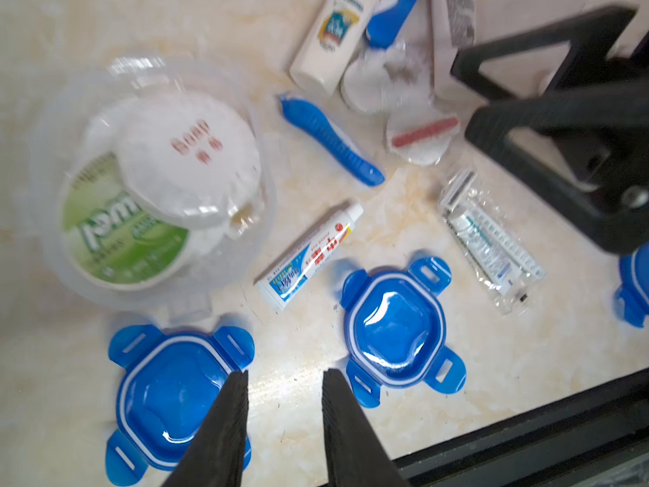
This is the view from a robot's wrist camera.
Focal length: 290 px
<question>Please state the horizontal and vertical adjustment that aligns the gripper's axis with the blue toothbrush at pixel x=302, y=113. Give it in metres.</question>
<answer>0.018 m to the right and 0.055 m up.</answer>
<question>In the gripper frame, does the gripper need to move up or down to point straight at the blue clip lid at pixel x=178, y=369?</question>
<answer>Down.</answer>
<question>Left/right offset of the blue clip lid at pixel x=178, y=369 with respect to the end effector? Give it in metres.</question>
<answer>0.077 m to the left.</answer>
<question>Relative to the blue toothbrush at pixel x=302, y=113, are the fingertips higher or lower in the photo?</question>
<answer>Lower.</answer>
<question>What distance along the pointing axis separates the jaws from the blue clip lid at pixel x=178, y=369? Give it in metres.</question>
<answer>0.085 m.</answer>
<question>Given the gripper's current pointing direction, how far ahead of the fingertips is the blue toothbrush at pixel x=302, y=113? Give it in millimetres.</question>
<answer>191 mm.</answer>
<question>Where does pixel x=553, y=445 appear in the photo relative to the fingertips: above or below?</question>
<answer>Below.</answer>
